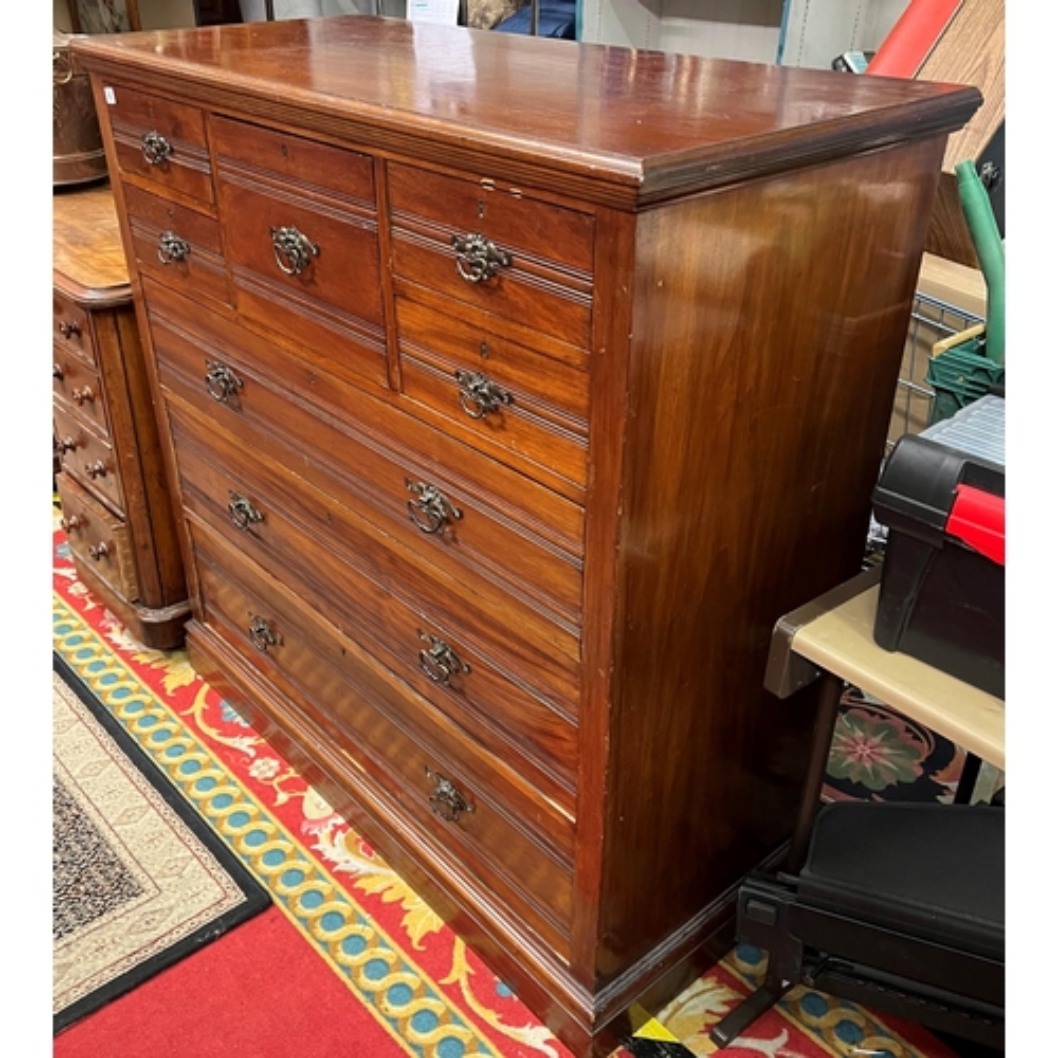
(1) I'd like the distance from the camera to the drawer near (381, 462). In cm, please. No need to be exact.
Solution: 221
